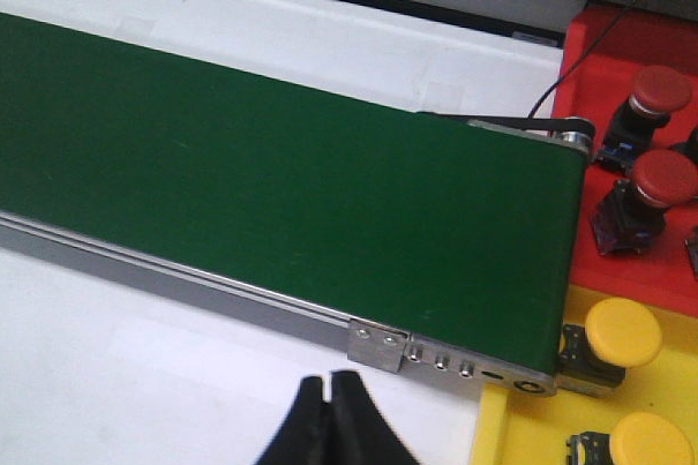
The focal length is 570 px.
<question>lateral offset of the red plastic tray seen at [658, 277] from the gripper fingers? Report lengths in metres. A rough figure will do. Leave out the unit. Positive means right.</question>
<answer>+0.22</answer>
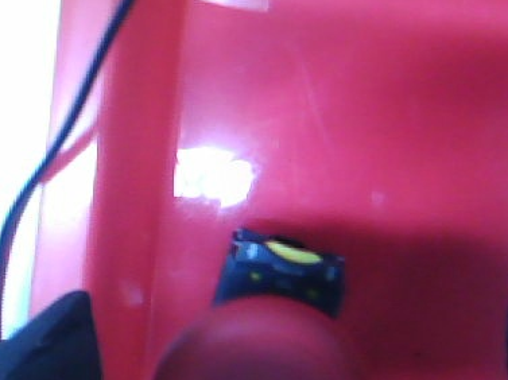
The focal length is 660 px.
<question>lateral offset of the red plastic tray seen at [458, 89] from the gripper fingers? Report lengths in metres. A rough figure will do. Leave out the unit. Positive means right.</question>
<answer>+0.04</answer>
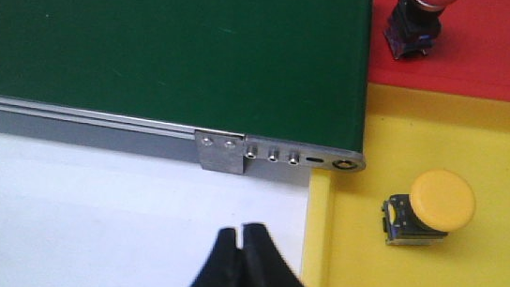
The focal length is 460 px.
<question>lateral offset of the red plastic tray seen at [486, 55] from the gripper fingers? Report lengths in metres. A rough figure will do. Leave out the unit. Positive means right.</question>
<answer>+0.21</answer>
